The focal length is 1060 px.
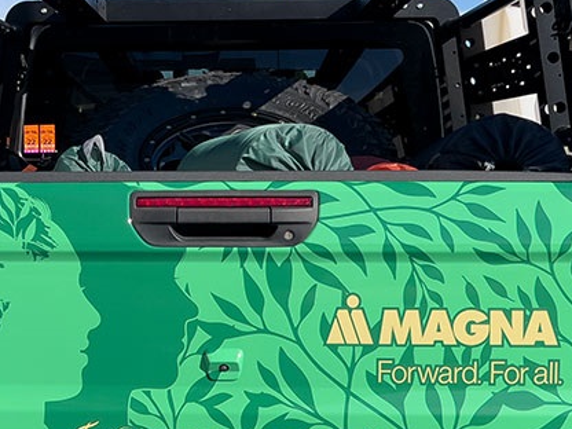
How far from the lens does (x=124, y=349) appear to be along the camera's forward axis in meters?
2.46

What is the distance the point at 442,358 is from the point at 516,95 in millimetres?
1957

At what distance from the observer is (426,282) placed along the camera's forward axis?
95.9 inches

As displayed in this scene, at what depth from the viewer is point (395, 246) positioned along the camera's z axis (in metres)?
2.42

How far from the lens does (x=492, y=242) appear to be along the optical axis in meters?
2.42

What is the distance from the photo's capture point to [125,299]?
2448 millimetres

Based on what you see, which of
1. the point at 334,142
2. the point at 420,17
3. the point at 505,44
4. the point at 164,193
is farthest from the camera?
the point at 420,17

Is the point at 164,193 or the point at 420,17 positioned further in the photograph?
the point at 420,17

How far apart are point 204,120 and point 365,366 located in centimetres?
211

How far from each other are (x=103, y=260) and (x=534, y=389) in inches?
41.1

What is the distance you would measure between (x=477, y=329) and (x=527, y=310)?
12 centimetres

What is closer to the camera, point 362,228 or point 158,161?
point 362,228

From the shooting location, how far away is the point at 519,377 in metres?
2.47

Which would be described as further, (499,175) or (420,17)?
(420,17)

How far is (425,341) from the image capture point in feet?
8.04

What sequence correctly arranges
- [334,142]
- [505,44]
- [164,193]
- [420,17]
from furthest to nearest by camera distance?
[420,17] > [505,44] > [334,142] > [164,193]

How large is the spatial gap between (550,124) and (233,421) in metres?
1.87

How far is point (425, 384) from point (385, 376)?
0.09 m

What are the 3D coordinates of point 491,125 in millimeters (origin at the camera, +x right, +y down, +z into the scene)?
(624, -269, 3258)

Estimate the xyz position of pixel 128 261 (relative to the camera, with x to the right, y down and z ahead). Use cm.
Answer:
(-37, 11, 243)

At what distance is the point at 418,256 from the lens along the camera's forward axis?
7.94 feet

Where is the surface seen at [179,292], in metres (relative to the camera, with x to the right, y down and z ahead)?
(-0.25, 0.18, 2.44)

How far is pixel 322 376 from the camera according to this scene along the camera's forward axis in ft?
8.04
